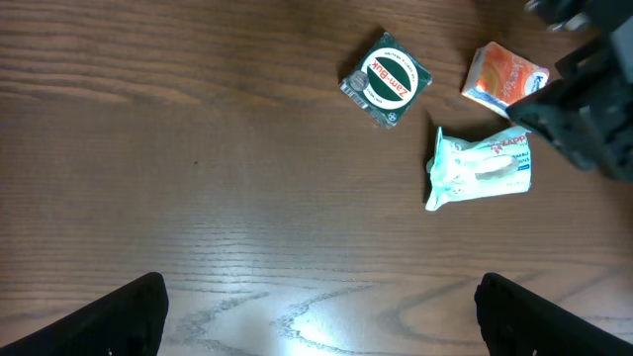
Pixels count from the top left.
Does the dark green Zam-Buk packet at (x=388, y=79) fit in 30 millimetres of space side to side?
No.
